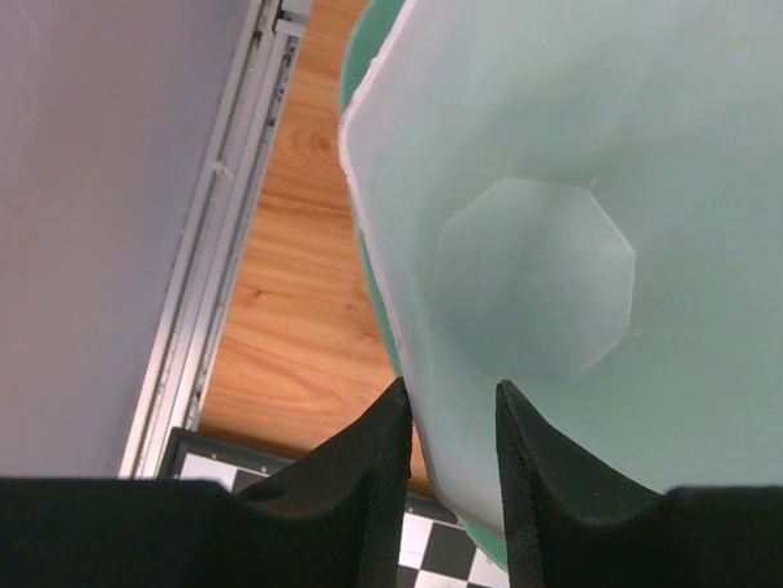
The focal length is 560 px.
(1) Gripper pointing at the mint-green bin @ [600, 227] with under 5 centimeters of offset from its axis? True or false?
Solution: false
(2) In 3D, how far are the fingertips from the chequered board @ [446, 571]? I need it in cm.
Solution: 29.6
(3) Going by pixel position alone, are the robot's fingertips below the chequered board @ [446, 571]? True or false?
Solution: false
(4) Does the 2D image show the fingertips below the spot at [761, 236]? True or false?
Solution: true
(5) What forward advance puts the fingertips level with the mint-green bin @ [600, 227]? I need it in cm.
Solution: 16.4
